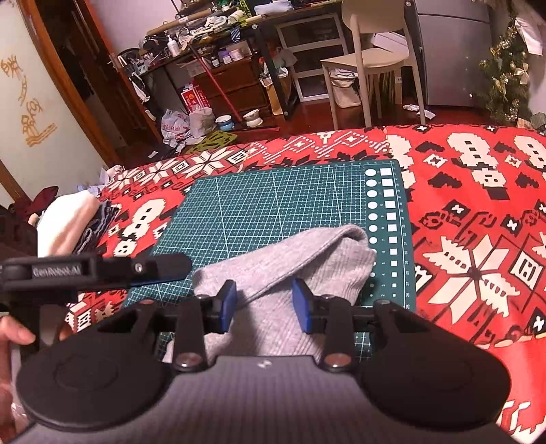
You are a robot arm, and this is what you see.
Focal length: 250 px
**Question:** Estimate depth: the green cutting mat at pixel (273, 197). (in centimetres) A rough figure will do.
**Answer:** Roughly 30 centimetres.

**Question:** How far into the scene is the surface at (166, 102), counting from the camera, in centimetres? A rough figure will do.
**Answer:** 204 centimetres.

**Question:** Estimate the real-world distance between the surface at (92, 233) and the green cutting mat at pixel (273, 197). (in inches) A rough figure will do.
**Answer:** The distance is about 13 inches.

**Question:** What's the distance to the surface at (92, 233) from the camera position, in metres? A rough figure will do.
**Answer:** Somewhere near 0.37 metres.

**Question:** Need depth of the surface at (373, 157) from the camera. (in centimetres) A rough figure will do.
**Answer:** Its depth is about 31 centimetres.

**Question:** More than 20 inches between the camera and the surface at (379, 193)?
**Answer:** no

